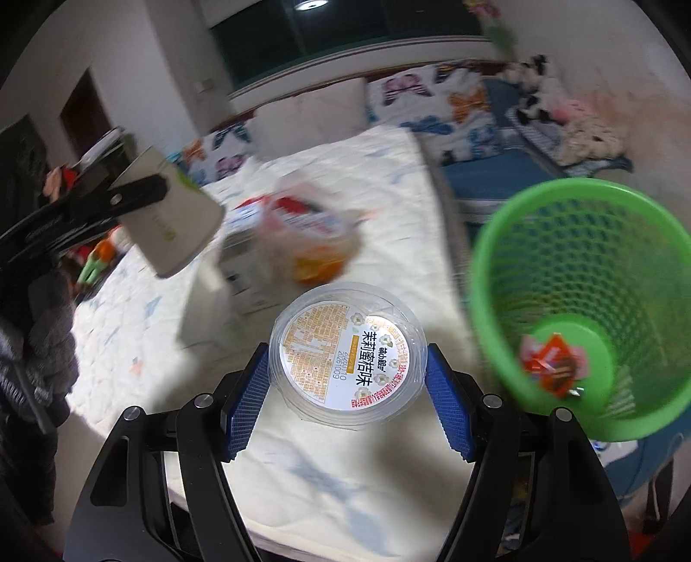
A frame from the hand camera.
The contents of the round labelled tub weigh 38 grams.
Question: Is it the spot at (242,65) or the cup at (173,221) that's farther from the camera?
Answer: spot at (242,65)

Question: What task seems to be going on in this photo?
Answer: A gripper is holding a small labelled tub above a bed, seemingly to move it somewhere else.

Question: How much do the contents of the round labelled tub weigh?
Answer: 38 grams

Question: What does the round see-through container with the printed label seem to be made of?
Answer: Clear plastic

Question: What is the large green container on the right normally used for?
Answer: It is normally used for holding things such as laundry, toys or rubbish.

